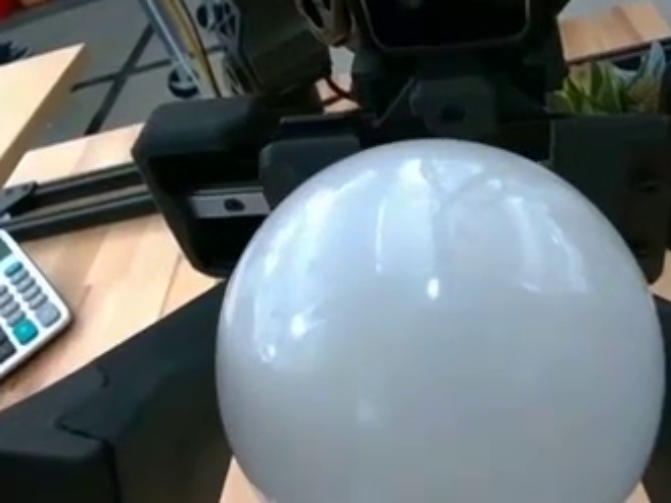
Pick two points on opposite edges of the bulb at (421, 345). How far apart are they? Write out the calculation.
True span ≈ 5.6 cm
Edge pixels: (219, 345), (661, 345)
Span in pixels = 661 − 219 = 442 px
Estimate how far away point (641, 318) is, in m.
0.081
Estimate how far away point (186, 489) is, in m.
0.076
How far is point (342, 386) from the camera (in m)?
0.075
